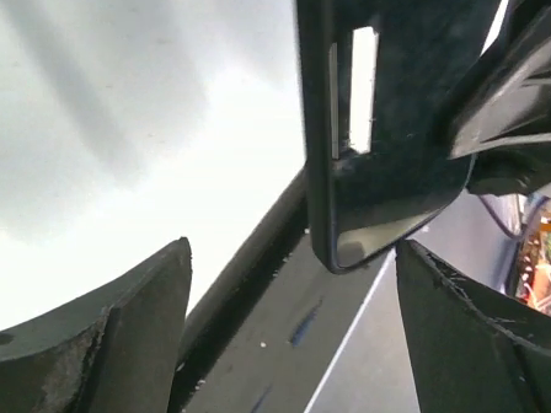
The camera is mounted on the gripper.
pixel [74, 170] depth (from camera) - 0.226 m
sensor-to-pixel [322, 22] distance - 0.112 m
camera range to pixel [58, 354] - 0.071 m
d(pixel [27, 149], pixel [58, 354]) - 0.164 m
camera range to pixel [229, 41] - 0.289 m
